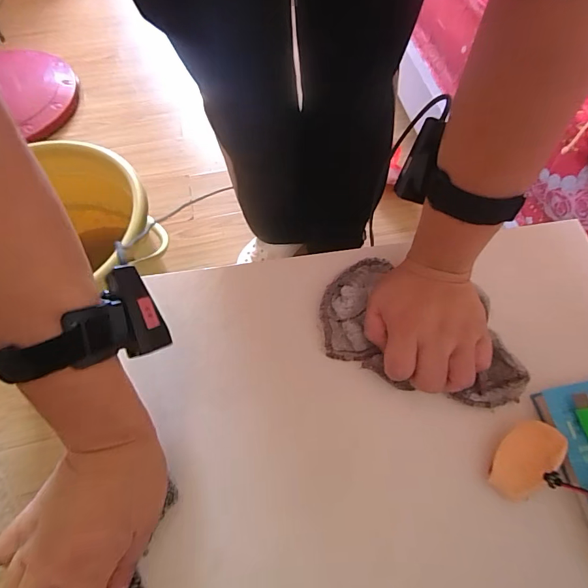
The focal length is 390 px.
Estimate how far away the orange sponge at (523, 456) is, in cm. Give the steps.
Endpoints: (495, 490), (557, 429)
Physical span: about 6.6 cm
Apparent span = sqrt((557 - 495)^2 + (490 - 429)^2) = 87 px
Depth = focal length * physical span / apparent span = 390 * 6.6 / 87 = 29.6 cm
